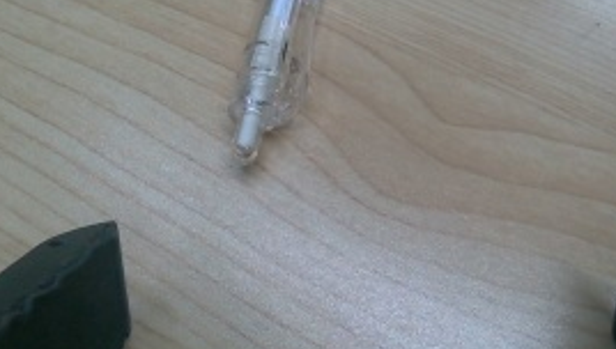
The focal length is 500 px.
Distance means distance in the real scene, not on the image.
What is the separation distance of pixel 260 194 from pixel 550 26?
0.090 meters

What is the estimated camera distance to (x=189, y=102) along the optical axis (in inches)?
4.91

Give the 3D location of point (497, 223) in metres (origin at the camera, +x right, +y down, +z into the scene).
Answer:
(0.041, 0.011, 0.106)

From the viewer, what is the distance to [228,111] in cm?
12.3

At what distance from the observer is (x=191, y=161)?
0.116 m

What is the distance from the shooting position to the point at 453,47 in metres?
0.131

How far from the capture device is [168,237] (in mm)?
107

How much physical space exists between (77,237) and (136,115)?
5.1 cm

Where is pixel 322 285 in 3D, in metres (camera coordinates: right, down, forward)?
(0.003, 0.023, 0.100)

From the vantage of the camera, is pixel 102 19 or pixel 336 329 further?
pixel 102 19

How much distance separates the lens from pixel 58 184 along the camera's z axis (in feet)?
0.375

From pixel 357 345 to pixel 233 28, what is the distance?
8.8 centimetres

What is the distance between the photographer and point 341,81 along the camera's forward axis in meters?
0.126

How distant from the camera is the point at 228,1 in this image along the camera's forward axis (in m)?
0.142

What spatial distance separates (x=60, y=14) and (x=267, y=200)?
82 mm

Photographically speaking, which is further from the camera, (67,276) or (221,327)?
(221,327)

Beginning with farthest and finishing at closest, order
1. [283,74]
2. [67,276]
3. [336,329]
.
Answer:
[283,74], [336,329], [67,276]
